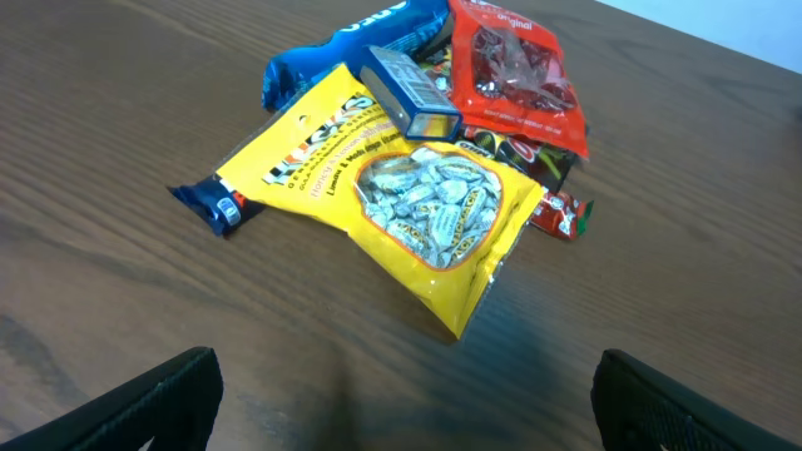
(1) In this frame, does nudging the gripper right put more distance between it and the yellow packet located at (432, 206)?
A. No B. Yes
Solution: A
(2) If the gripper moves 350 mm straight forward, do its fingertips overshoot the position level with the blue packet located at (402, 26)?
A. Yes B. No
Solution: A
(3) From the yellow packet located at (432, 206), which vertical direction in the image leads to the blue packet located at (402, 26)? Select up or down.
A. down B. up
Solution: B
